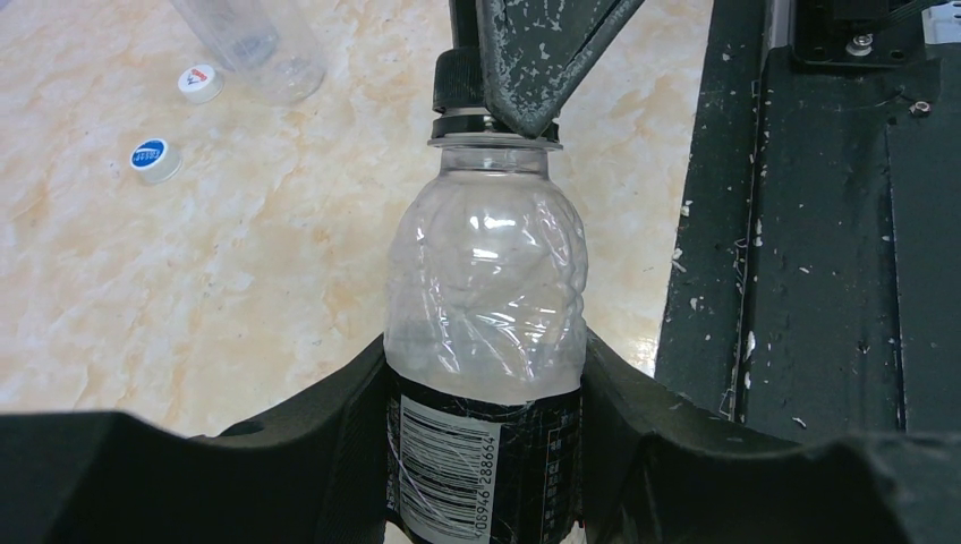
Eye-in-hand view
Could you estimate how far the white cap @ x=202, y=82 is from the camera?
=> 38 centimeters
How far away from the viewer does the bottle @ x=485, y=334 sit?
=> 10 centimeters
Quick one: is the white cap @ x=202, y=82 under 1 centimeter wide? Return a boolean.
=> false
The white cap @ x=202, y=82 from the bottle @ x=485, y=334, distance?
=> 39 centimeters
